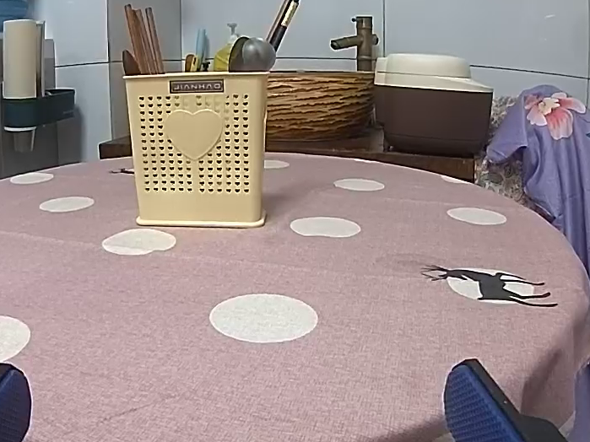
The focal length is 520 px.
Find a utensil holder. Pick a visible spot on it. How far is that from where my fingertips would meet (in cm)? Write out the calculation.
Where the fingertips would meet: pixel (241, 361), depth ≈ 12.9 cm
Utensil holder: pixel (195, 128), depth ≈ 50.4 cm
Forward = object depth - fingertip depth = 50.4 - 12.9 = 37.5 cm
Right of the fingertips ≈ -4.2 cm
Down from the fingertips ≈ -12.4 cm
Total distance = √(forward² + right² + down²) = √(37.5² + (-4.2)² + (-12.4)²) = 39.7 cm
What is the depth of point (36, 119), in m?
1.025
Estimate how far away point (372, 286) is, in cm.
38.6
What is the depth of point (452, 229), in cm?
51.1
